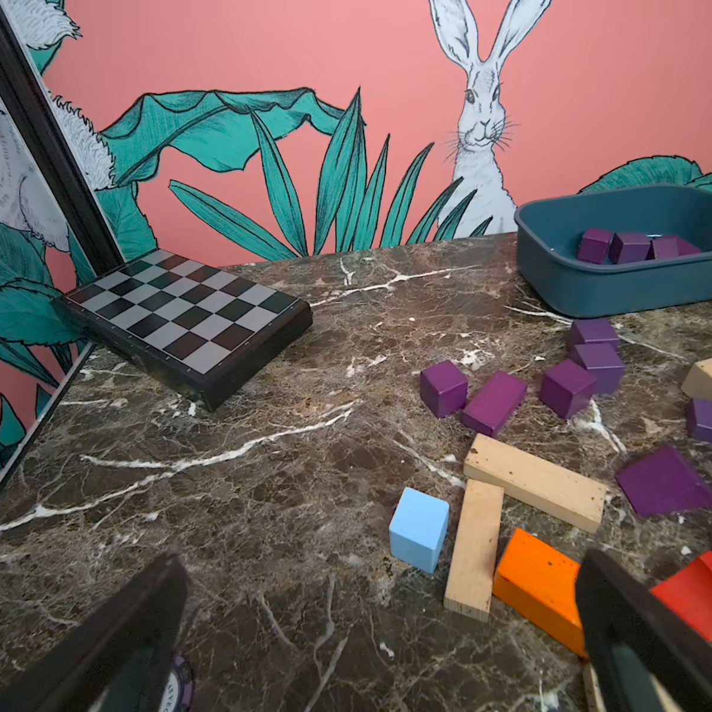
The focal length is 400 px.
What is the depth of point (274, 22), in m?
0.454
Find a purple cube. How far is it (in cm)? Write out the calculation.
Location: (442, 378)
Edge pixels: (432, 366), (455, 411)
Apparent span = √((455 − 432)² + (411 − 366)²) = 51 px
Real span ≈ 4.0 cm
Depth = focal length × real span / apparent span = 400 × 4.0 / 51 = 31.4 cm
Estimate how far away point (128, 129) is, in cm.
49.5
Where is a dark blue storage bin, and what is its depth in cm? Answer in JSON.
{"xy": [585, 289], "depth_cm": 38.9}
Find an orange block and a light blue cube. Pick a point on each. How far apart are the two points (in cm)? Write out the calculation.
Orange block: at (537, 574), depth ≈ 21.3 cm
Light blue cube: at (417, 529), depth ≈ 23.4 cm
Offset in the image plane ≈ 6.3 cm
Depth offset = 23.4 − 21.3 = 2.1 cm
Straight-line distance = √(offset in the image plane² + depth offset²) = √(6.3² + 2.1²) = 6.6 cm
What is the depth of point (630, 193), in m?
0.498
